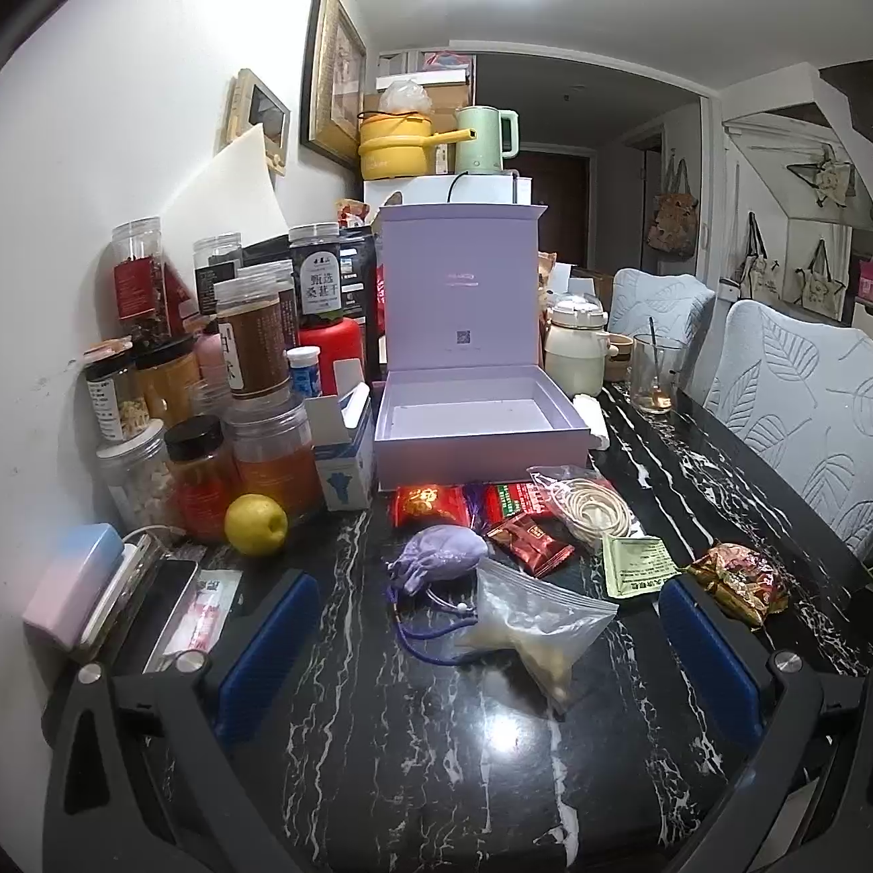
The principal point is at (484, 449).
### in camera coordinates (x right, y up, z forward), what is the position of the dark-labelled plastic jar? use inches.
(-7.0, 7.3, 15.2)

### Estimate the camera-relative 3D coordinates of the lilac drawstring cloth pouch. Units: inches. Axes: x right, y up, z forward.
(-1.3, -2.9, 11.3)

